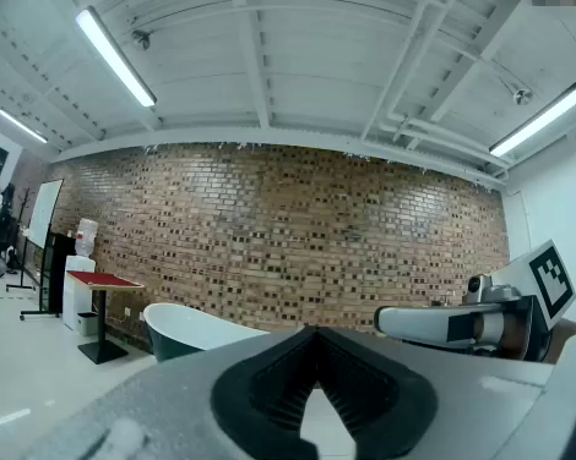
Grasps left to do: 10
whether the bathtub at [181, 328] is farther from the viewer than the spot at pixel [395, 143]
no
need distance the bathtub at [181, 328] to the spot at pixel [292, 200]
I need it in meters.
~1.55 m
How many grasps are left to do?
10 grasps left
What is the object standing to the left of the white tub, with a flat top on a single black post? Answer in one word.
Table
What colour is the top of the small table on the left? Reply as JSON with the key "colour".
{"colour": "red"}
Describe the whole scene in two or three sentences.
A wide-angle view shows an indoor room with a long brick wall and a white ceiling with exposed beams, pipes and tube lights. A black gripper reaches over a grey surface in the foreground, and a white and grey device with a black-and-white square marker is on the right. On the left are a small table, a water dispenser and a whiteboard on a stand.
